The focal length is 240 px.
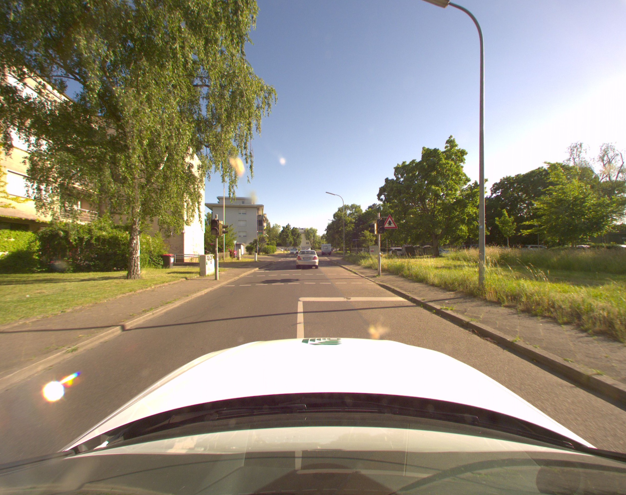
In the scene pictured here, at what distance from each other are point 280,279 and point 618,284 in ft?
38.5

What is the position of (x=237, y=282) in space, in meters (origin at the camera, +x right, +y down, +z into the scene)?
(-3.64, 1.65, 11.64)

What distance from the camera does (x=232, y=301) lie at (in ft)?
23.5

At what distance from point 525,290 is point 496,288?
635mm

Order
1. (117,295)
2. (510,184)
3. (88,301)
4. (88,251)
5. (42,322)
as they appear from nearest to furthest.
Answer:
1. (42,322)
2. (88,301)
3. (117,295)
4. (88,251)
5. (510,184)

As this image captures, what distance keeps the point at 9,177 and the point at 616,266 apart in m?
30.8

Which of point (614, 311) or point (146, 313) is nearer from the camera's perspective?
point (614, 311)

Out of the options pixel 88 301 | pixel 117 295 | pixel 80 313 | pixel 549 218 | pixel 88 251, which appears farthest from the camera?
pixel 549 218

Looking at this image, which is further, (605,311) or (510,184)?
(510,184)

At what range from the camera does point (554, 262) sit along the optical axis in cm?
1225

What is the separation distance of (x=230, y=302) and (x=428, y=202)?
32.2 metres

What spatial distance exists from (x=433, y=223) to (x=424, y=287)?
18.3 metres

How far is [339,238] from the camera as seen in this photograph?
58.9 metres

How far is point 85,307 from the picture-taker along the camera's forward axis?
247 inches

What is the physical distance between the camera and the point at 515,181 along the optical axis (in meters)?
46.7

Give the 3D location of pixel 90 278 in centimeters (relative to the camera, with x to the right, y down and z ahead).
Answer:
(-1012, 141, 1111)

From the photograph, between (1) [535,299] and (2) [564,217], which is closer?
(1) [535,299]

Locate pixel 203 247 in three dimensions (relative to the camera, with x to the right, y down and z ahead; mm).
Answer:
(-15597, -45, 34497)

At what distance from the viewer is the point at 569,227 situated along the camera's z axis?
15.8 metres

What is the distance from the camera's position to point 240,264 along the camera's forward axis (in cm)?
2349

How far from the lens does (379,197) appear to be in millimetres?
28869

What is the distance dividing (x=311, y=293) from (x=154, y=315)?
14.3 feet

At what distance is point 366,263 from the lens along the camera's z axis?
19271mm
